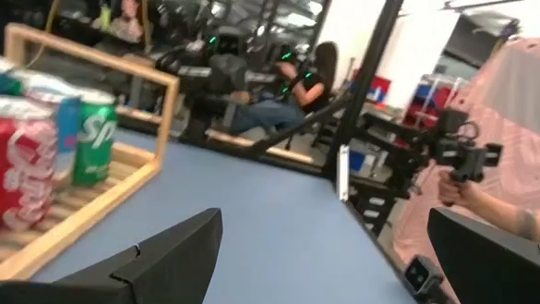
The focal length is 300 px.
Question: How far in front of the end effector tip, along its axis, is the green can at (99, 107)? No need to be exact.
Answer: 11 in.

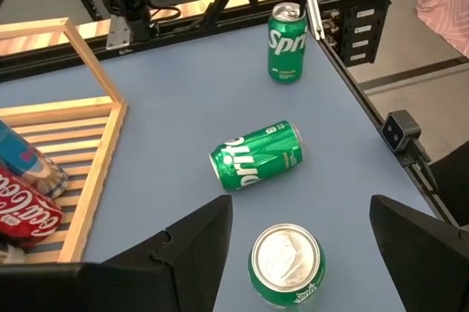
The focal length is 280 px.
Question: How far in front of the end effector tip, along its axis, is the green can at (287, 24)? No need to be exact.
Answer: 15 in.

